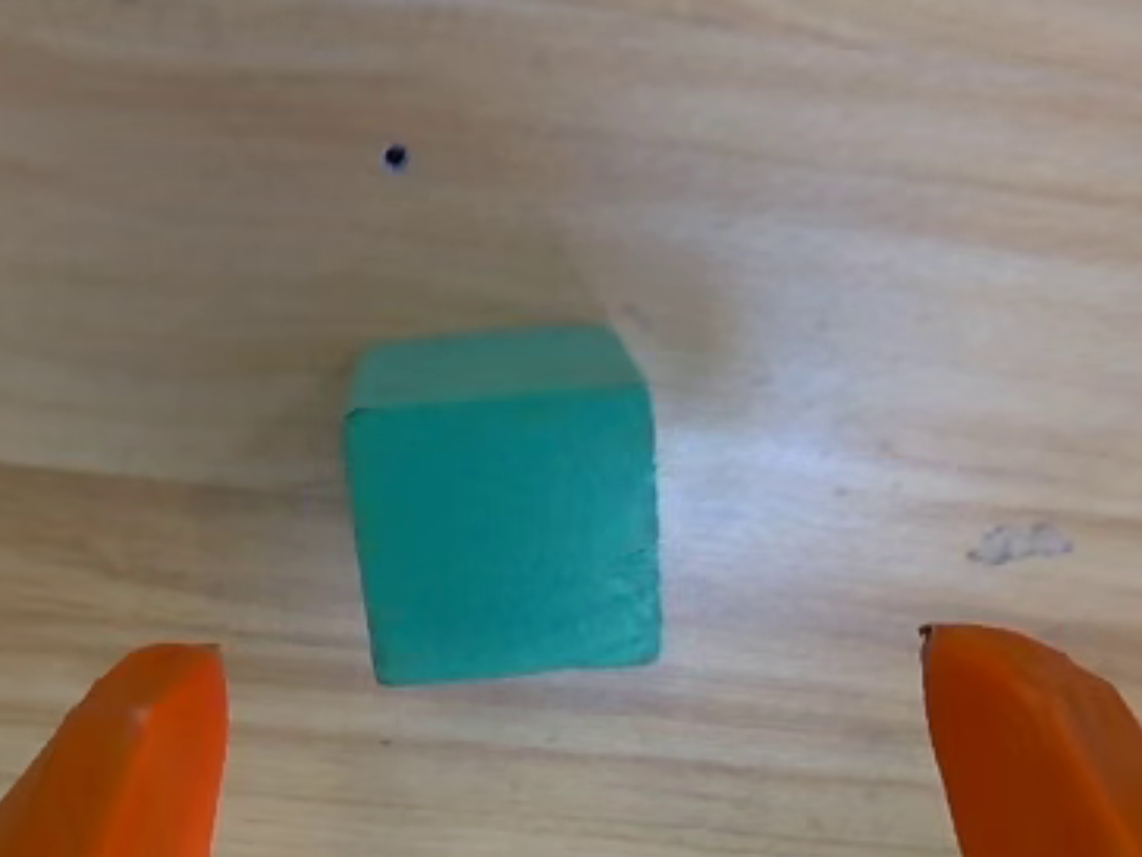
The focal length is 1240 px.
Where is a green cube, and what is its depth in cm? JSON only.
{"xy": [500, 475], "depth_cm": 16.1}
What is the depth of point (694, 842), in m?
0.234
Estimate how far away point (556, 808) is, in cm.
23.0
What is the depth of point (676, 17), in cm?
17.6
